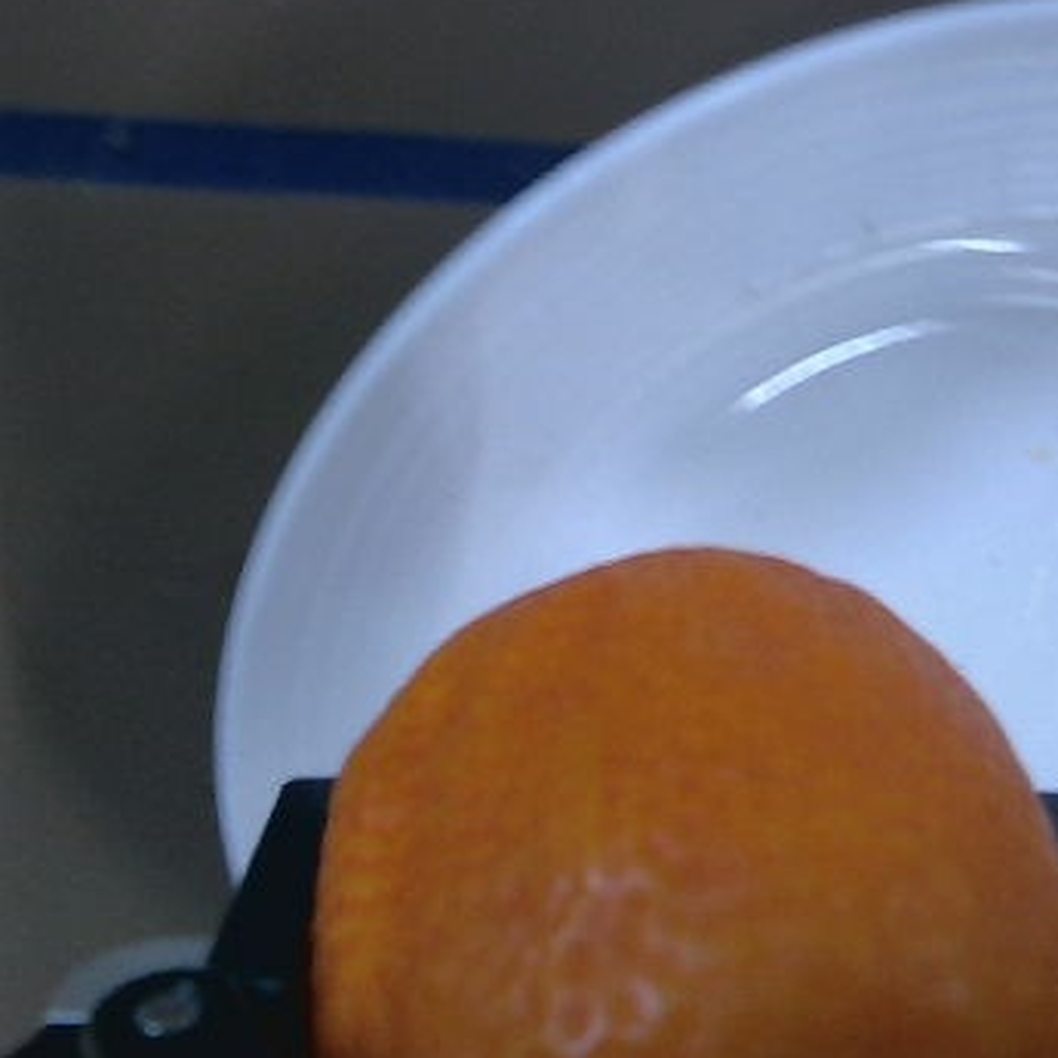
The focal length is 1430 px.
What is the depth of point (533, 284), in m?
0.18
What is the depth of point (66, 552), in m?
0.23
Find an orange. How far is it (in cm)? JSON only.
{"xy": [684, 844], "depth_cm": 11.1}
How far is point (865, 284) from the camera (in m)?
0.20
